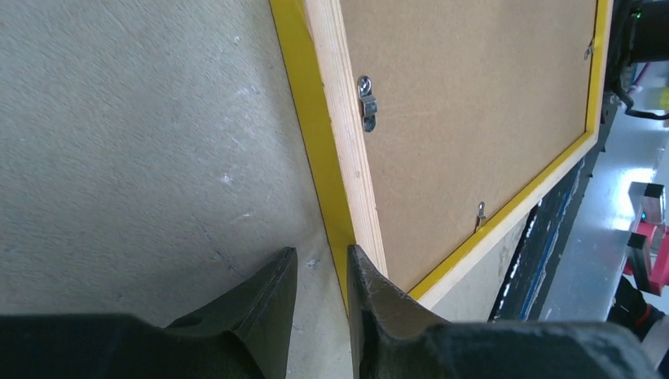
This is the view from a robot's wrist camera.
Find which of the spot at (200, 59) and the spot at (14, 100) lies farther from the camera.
The spot at (200, 59)
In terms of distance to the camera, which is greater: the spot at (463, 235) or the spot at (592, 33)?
The spot at (592, 33)
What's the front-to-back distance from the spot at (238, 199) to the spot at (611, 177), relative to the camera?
35.6 centimetres
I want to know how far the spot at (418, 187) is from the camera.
19.5 centimetres
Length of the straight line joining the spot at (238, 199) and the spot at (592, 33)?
39.5 centimetres
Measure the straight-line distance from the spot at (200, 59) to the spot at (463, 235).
19.5 centimetres
